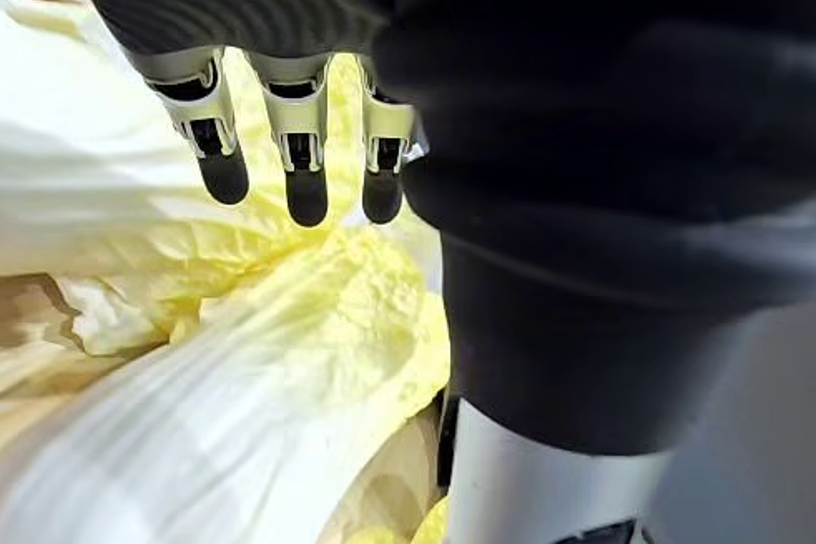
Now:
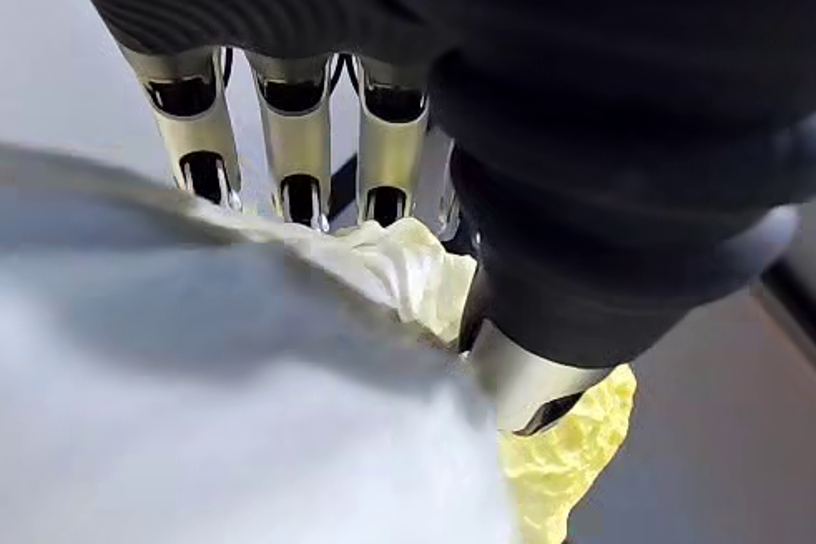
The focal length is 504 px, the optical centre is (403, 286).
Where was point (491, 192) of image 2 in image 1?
on the gripper
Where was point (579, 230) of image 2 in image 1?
on the gripper
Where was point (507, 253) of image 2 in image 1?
on the gripper
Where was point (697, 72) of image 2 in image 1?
on the gripper
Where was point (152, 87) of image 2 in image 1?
on the gripper
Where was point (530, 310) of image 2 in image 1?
on the gripper
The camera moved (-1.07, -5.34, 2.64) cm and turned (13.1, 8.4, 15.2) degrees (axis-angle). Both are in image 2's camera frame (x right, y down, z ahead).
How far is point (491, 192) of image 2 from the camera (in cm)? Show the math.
Match in image 1: it moves with the camera, so can't triangulate
Estimated depth ≈ 7.2 cm
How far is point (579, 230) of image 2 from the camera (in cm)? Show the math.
Match in image 1: it moves with the camera, so can't triangulate
Estimated depth ≈ 6.7 cm
